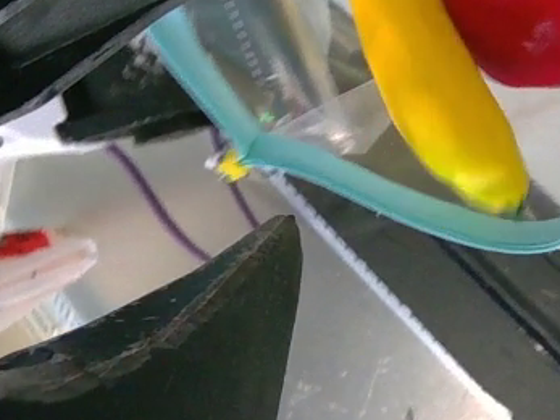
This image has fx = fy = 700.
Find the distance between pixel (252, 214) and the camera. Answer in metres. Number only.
0.555

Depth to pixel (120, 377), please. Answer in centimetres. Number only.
7.4

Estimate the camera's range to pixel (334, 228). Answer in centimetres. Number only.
49.1

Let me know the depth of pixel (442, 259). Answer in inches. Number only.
16.9

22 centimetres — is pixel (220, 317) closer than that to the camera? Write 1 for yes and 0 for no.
1

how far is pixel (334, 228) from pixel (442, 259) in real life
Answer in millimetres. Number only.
90

